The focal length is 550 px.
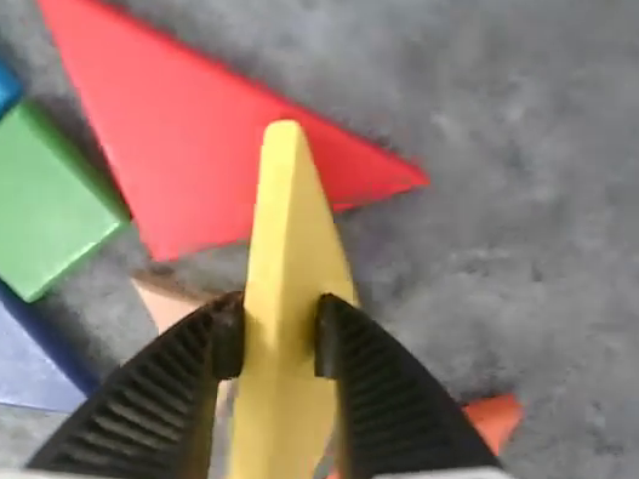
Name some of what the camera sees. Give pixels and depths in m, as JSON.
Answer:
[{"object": "red triangle", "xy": [211, 152], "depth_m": 0.117}]

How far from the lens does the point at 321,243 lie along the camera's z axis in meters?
0.126

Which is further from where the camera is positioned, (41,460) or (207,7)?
(207,7)

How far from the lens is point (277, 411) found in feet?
0.382

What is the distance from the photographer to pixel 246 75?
11.8 centimetres

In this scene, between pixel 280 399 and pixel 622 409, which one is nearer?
pixel 280 399

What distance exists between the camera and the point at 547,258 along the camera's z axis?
13.7cm

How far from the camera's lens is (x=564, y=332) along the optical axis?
0.146 metres

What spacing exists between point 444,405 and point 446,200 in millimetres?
54

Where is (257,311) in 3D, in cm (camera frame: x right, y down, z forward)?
(-1.3, 1.5, 11.4)

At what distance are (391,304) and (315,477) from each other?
59mm

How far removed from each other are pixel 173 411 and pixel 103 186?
0.193 feet

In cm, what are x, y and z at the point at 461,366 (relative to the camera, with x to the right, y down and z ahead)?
(3.8, 3.4, 15.1)

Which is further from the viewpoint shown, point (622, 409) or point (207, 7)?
point (622, 409)

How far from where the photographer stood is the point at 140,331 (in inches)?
5.73

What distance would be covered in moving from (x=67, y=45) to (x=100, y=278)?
0.193ft

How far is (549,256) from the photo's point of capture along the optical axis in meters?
0.137

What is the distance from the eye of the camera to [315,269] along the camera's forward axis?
0.125 metres
